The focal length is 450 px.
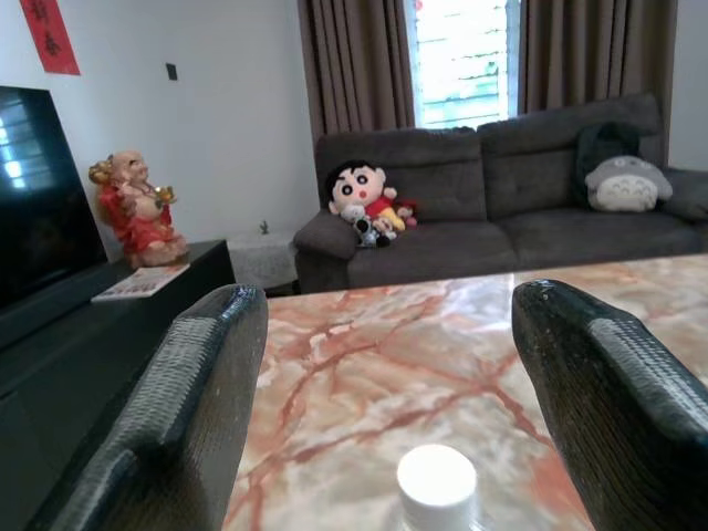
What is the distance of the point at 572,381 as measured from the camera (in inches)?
2.95

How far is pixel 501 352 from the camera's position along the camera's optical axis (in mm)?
499

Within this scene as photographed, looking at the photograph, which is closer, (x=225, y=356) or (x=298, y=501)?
(x=225, y=356)

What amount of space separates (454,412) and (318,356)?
0.642 feet

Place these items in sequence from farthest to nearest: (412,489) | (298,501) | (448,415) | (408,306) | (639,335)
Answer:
(408,306) > (448,415) > (298,501) > (412,489) > (639,335)

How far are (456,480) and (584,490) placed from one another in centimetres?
11.3

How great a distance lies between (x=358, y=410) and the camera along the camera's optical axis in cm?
43.7

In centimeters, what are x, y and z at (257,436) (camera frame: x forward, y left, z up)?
(42.4, 9.3, -16.3)

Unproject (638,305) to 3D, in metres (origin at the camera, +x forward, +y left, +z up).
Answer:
(0.554, -0.353, -0.052)

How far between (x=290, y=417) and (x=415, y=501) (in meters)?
0.291

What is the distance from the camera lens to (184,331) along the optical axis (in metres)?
0.072

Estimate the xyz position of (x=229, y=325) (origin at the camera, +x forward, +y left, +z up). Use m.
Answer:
(0.076, 0.021, -0.010)

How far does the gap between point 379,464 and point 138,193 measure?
157.1cm

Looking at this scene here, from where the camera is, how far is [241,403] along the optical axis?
0.275ft

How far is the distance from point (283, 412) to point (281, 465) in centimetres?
7.6

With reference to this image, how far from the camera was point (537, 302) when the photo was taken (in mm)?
91

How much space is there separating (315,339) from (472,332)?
203mm

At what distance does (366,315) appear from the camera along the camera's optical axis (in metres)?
0.642

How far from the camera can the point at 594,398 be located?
0.225ft

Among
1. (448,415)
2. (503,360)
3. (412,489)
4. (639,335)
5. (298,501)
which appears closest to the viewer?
(639,335)

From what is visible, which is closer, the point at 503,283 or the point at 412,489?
the point at 412,489

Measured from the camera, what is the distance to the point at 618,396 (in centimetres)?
6.3

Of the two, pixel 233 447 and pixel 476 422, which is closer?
pixel 233 447
